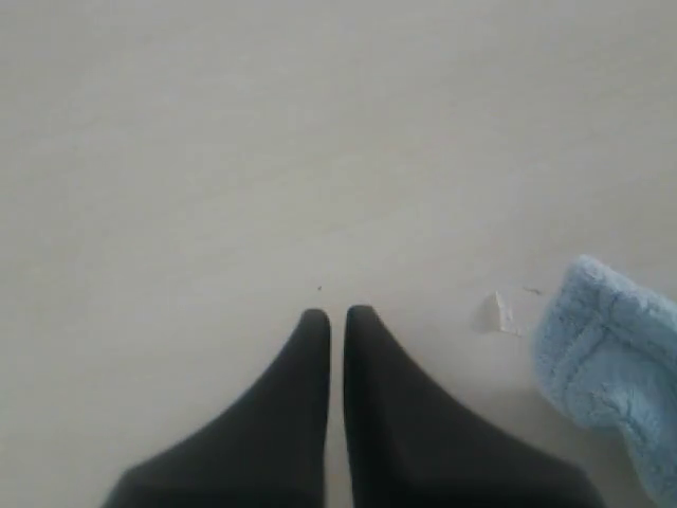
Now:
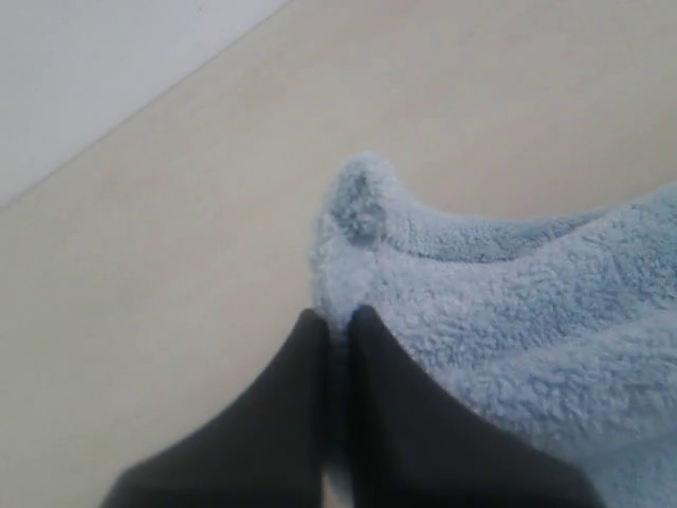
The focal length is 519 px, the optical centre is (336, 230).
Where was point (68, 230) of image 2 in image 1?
out of view
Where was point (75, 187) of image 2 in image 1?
out of view
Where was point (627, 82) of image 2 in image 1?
out of view
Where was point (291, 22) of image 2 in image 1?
out of view
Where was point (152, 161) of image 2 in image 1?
out of view
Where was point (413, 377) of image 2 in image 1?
on the gripper
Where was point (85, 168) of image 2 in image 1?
out of view
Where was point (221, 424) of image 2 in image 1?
on the gripper
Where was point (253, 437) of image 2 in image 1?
on the gripper
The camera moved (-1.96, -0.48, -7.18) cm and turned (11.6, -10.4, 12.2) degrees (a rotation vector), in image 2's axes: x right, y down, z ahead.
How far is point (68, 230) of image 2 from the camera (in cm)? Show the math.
In image 1: out of view, so can't triangulate
Depth ≈ 49.1 cm
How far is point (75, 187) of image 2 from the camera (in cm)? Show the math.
In image 1: out of view, so can't triangulate
Depth ≈ 51.8 cm
